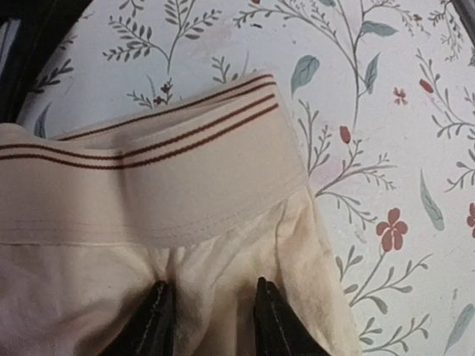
Input: Keeping the waistband @ (167,177) fixed, does the gripper need to slide rightward to come in line with it? Write 1 for yes and 0 for no.
Output: 0
Input: Given the fingertips' 0.02 metres straight-line range, does the underwear @ (186,193) lie out of range? Write 1 for yes and 0 for no.
Output: 1
Input: Would moving the gripper ahead by 0.036 metres carry its fingertips past the waistband @ (167,177)? Write 1 for yes and 0 for no.
Output: 1
